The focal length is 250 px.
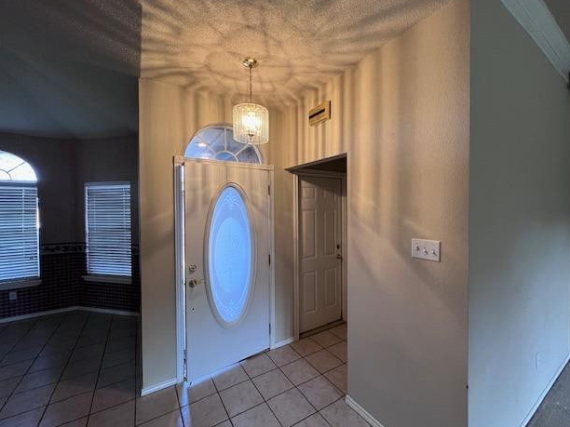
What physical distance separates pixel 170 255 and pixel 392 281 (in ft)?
5.79

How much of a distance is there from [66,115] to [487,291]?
435 cm

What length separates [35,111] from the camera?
9.12 feet

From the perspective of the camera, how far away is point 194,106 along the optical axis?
7.32 ft

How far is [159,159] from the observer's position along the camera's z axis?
2.06 m

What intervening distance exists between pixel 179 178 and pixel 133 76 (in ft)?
2.94

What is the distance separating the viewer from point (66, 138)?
12.1 ft

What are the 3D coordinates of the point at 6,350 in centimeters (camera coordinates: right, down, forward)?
(-301, 148, 268)

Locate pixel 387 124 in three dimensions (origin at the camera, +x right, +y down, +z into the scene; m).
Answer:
(0.67, -0.59, 1.61)

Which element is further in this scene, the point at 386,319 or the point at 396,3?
the point at 386,319

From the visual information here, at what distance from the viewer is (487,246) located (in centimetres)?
133

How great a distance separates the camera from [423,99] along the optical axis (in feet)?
4.64

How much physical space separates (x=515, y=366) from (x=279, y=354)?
1880 millimetres

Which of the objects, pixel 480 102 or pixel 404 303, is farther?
pixel 404 303

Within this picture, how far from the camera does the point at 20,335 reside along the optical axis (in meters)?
3.00

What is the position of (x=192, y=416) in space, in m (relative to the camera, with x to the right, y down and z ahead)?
(-0.68, 1.48, 1.82)

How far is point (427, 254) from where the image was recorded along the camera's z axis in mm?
1408

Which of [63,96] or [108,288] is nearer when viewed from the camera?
[63,96]

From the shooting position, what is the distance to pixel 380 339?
1.70m

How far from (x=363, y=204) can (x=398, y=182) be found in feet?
1.02

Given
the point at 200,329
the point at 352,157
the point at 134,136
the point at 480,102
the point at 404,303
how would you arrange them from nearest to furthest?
the point at 480,102, the point at 404,303, the point at 352,157, the point at 200,329, the point at 134,136

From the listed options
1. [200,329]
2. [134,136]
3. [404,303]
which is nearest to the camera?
[404,303]

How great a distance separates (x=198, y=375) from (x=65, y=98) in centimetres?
301
